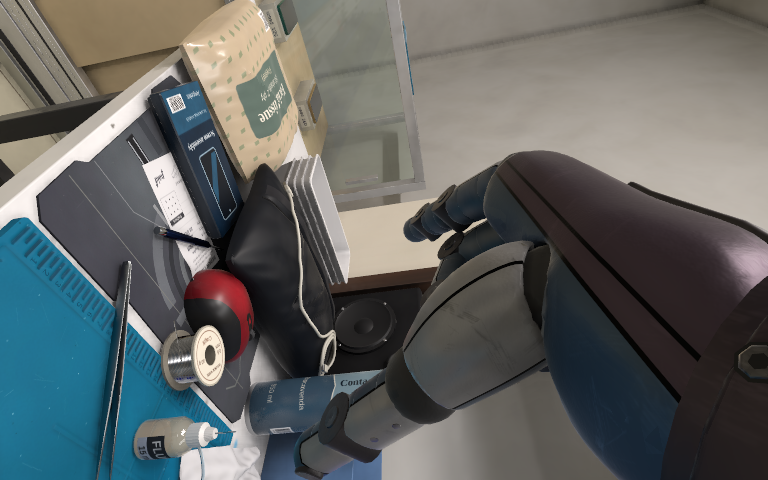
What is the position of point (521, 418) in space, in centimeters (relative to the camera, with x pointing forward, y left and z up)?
(77.0, -26.0, -33.7)

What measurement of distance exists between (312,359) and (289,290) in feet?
0.414

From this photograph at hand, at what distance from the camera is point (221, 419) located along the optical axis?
1.347 feet

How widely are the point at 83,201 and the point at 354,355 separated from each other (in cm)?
44.1

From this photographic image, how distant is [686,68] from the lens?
66.96 inches

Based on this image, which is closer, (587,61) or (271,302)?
(271,302)

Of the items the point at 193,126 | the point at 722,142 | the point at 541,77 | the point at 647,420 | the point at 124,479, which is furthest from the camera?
the point at 541,77

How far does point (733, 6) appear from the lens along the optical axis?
2.025 m

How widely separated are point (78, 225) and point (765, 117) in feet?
6.069

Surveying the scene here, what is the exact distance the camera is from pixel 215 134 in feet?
1.447

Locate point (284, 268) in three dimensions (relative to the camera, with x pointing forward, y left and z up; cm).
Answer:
(45.1, 11.0, -3.1)

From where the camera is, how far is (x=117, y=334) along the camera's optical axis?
0.285 m

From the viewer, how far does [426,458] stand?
0.749m

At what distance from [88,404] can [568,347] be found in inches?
12.12

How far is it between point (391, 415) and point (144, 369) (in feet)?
0.954

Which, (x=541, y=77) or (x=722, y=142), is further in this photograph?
(x=541, y=77)

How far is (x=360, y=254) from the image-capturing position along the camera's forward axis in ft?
2.702

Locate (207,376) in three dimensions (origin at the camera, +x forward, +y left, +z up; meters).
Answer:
(0.343, 0.148, -0.115)

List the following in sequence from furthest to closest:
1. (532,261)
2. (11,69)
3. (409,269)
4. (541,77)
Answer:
(541,77) > (11,69) > (409,269) > (532,261)

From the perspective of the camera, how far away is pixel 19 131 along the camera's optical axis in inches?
29.30

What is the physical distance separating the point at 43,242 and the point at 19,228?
0.016 m

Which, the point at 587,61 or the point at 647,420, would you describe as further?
the point at 587,61

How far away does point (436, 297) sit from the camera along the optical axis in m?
0.086
